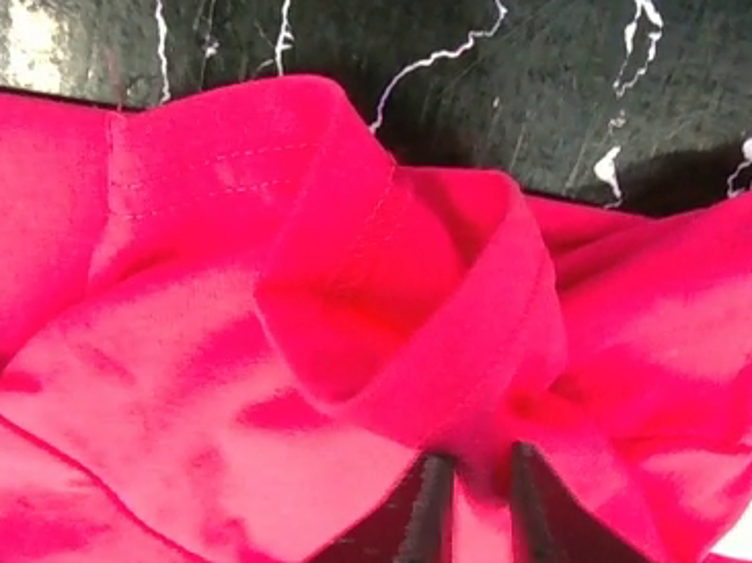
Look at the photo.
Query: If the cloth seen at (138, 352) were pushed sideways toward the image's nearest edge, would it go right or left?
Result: left
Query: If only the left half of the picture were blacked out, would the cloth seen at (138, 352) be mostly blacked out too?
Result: yes
